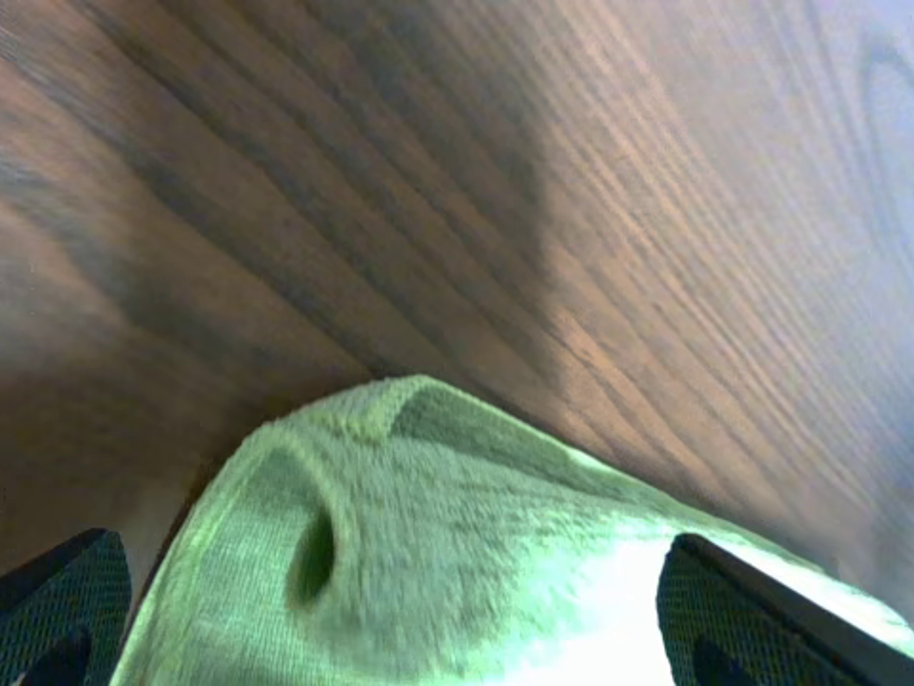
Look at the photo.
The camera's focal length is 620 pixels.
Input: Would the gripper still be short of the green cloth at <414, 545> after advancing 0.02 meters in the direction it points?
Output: yes
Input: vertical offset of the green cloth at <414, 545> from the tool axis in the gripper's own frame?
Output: 0.030 meters down
